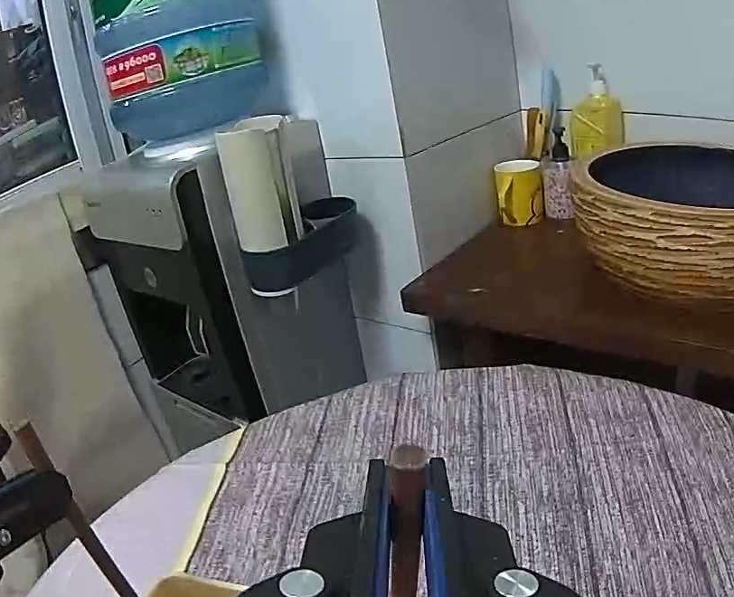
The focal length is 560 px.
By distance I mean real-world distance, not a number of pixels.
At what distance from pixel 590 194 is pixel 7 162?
37.43 inches

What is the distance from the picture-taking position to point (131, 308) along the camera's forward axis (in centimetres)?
94.5

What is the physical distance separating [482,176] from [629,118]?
0.305m

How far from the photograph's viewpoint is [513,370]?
57.5cm

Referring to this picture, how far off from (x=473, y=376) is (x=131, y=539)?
0.385m

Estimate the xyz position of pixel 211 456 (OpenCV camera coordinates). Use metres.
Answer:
(-0.162, 0.159, 0.540)

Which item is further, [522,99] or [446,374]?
[522,99]

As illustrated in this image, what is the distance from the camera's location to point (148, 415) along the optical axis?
3.487 ft

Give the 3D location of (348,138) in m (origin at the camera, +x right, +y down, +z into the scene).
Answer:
(-0.030, -0.247, 0.838)

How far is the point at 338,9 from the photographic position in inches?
28.94

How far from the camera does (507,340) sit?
782 mm

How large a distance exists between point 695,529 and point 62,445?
1.006 metres

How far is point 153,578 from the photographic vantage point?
0.402m

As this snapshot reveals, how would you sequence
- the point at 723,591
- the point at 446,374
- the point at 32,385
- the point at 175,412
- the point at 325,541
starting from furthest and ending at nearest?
the point at 175,412 > the point at 32,385 > the point at 446,374 > the point at 723,591 > the point at 325,541

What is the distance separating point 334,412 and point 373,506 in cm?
48.3

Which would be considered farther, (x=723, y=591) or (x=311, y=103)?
(x=311, y=103)

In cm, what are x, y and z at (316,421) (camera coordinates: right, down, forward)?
(-5.3, 12.6, 56.4)

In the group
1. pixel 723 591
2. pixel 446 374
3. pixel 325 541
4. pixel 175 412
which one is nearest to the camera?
pixel 325 541

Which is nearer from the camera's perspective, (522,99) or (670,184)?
(670,184)

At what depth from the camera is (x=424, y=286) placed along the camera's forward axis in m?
0.812

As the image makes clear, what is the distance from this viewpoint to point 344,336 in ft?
3.315

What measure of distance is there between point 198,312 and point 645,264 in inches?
24.13

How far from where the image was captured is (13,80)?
82.0 centimetres
